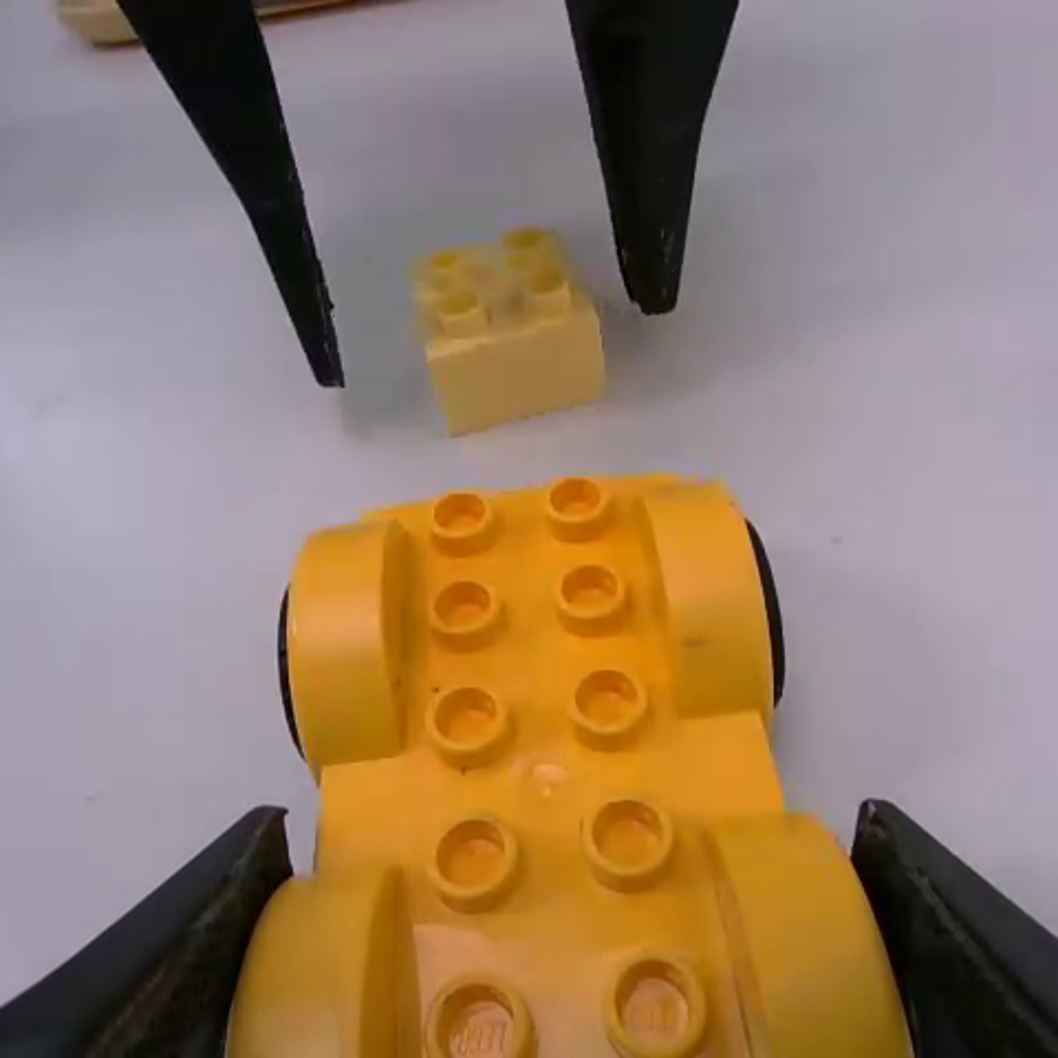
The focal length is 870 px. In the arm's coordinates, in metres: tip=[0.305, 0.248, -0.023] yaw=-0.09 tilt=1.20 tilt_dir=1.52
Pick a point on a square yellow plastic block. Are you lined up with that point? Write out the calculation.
Square yellow plastic block: at (510, 325)
Spot straight below the gripper: (580, 856)
Error right in the picture ≈ -0.012 m
Error up in the picture ≈ 0.098 m
Picture right, in the arm's axes = (cos(yaw), sin(yaw)) = (cos(-0.09), sin(-0.09)) = (0.996, -0.090)
Picture up, in the arm's axes = (-sin(yaw), cos(yaw)) = (0.090, 0.996)
Move = error right * picture right + error up * picture up = -0.012 * (0.996, -0.090) + 0.098 * (0.090, 0.996) = (-0.003, 0.099) m
New position = tip + move = (0.305, 0.248) + (-0.003, 0.099) = (0.302, 0.347) m
Length of the move = sqrt((-0.003)^2 + 0.099^2) = 0.099 m
Lined up (within 0.02 m)? 0.099 >= 0.02, so no
